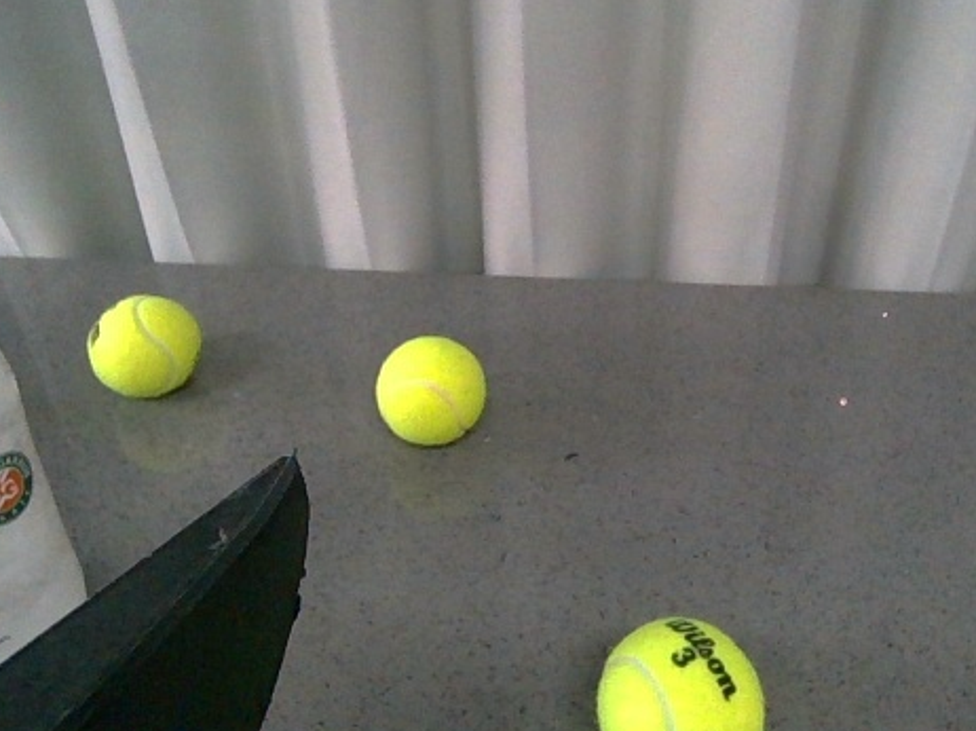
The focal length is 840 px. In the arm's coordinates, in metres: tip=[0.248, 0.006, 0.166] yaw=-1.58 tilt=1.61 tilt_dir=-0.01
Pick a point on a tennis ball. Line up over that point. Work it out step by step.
Tennis ball: at (681, 689)
Spot straight below the gripper: below the image
Gap right in the image ≈ 0.028 m
Gap up in the image ≈ 0.133 m
Image right, in the arm's axes = (cos(yaw), sin(yaw)) = (cos(-1.58), sin(-1.58)) = (-0.009, -1.000)
Image up, in the arm's axes = (-sin(yaw), cos(yaw)) = (1.000, -0.009)
Move = gap right * image right + gap up * image up = 0.028 * (-0.009, -1.000) + 0.133 * (1.000, -0.009) = (0.133, -0.029) m
Target = tip + move = (0.248, 0.006) + (0.133, -0.029) = (0.381, -0.023) m
Distance to move = sqrt(0.133^2 + (-0.029)^2) = 0.136 m
Lined up before moving (within 0.02 m)? 0.136 >= 0.02, so no
